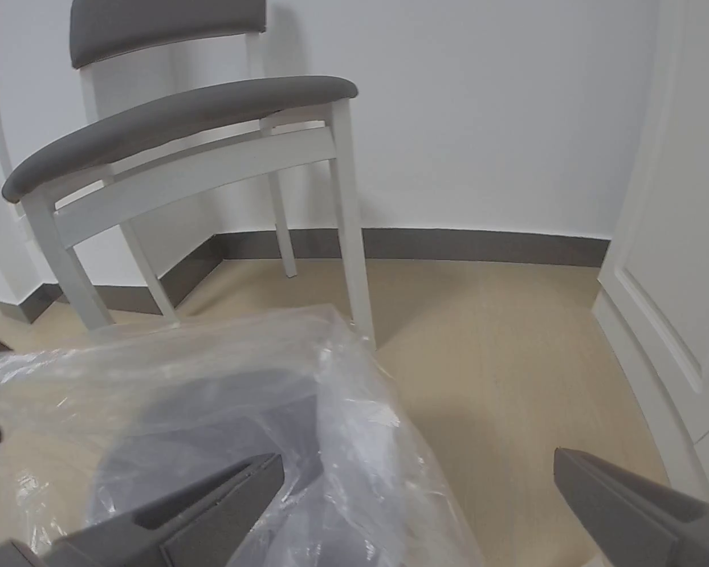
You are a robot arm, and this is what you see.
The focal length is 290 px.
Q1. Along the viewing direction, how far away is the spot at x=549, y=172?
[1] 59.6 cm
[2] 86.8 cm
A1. 1

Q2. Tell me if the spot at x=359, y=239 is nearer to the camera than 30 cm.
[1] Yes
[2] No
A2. 2

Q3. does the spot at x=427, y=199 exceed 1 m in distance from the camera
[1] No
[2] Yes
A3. 1

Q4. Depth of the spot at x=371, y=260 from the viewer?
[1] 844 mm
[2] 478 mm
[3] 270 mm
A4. 1

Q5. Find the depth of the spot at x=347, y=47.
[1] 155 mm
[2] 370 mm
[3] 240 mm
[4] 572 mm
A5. 4

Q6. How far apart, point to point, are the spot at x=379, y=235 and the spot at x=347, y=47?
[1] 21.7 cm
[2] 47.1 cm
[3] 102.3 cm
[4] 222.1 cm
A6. 2

